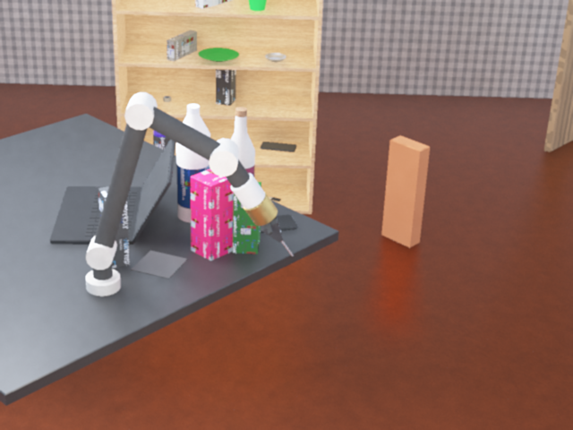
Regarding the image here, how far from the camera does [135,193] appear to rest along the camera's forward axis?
2.807 metres

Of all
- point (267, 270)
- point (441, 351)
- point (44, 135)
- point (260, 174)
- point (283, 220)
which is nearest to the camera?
point (267, 270)

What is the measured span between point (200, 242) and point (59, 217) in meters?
0.414

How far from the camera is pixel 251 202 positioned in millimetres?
2230

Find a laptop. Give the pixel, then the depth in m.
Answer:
(85, 205), 2.737 m

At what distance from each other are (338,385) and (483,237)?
1.242 metres

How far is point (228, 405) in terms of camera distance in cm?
325.1

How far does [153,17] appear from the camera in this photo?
4286mm

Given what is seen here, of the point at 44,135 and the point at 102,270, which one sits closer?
the point at 102,270

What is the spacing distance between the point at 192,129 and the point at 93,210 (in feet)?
2.110

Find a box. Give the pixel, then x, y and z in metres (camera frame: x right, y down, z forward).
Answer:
(211, 215), at (-0.180, 0.001, 2.465)

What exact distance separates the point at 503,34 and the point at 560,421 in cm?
293.2

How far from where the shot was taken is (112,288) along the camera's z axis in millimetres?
2359

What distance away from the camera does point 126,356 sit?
346.2 centimetres

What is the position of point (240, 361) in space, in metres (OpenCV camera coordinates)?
(-0.156, 0.496, 3.463)

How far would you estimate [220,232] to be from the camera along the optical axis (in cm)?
251.2

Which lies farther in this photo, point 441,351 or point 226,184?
point 441,351

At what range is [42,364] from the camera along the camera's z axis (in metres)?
2.122

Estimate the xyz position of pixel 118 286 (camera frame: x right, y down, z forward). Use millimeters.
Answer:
(-390, 165, 2377)
